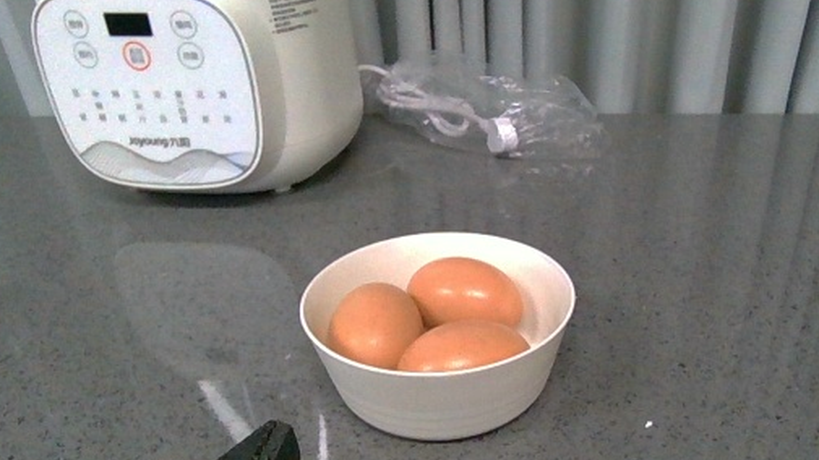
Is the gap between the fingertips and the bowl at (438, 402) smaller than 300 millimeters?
yep
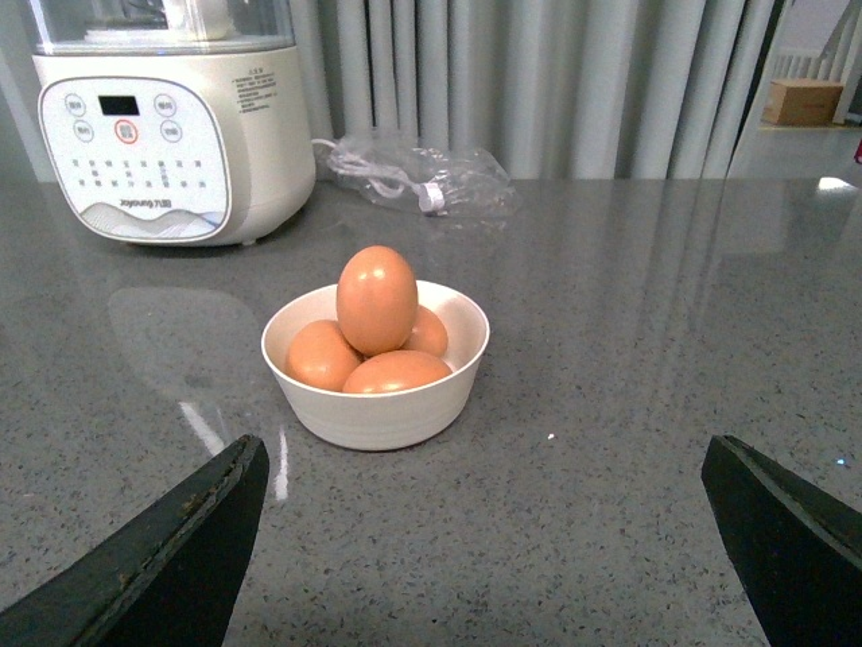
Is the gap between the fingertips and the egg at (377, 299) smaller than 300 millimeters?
yep
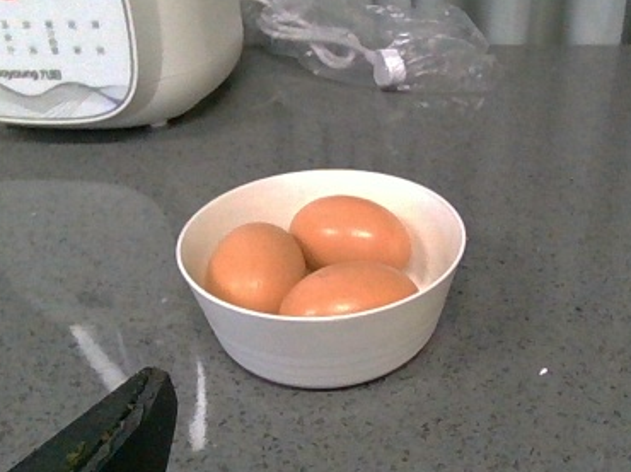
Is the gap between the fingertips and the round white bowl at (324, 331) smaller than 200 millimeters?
yep
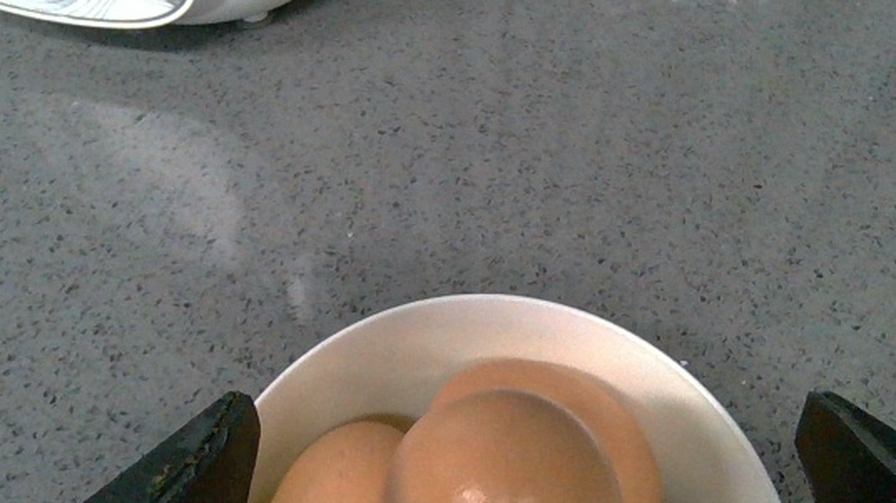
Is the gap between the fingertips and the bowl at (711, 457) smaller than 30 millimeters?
nope
